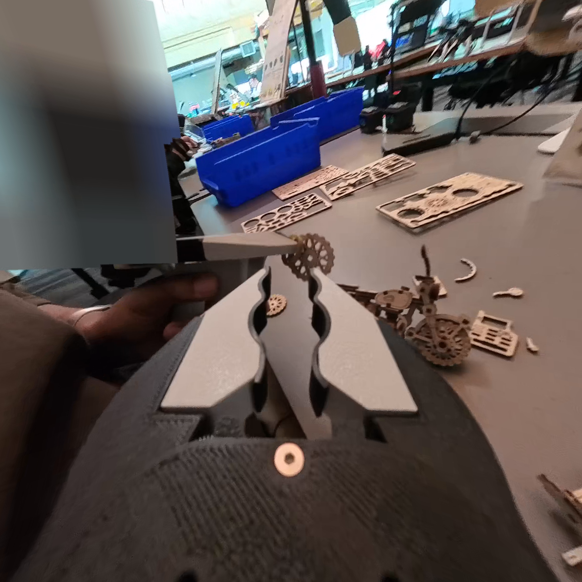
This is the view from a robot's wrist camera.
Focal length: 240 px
### Is it the case that the spot at (174, 54) is closer to the camera than the spot at (362, 409)?
A: No
B: Yes
A

### What is the depth value of the spot at (286, 128)?
A: 157 cm
B: 71 cm
B

### I'm wondering how far the spot at (247, 79) is from the spot at (133, 395).
A: 436 cm
B: 638 cm
C: 934 cm
B

### Taking depth into account, what's the distance between the spot at (174, 54) and the spot at (355, 146)?
A: 287 cm
B: 137 cm
C: 599 cm
C

### Please tell me the depth of the spot at (133, 395) as seen from the camera.
A: 7 cm
B: 24 cm
C: 13 cm
D: 3 cm
A

### please estimate depth for the spot at (247, 79)
A: 103 cm
B: 481 cm
C: 223 cm
B

